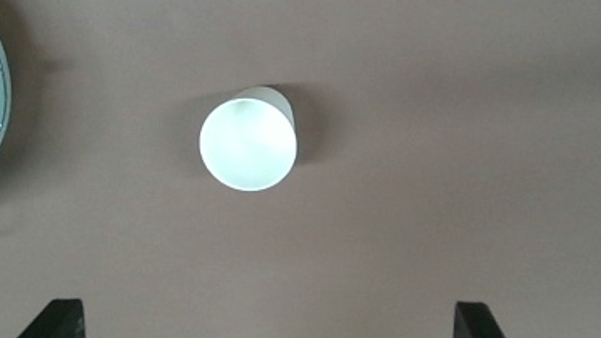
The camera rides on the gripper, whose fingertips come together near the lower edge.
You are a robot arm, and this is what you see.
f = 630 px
hand lateral shift for the cup located at (247, 136) (cm; positive means left) = 3.8
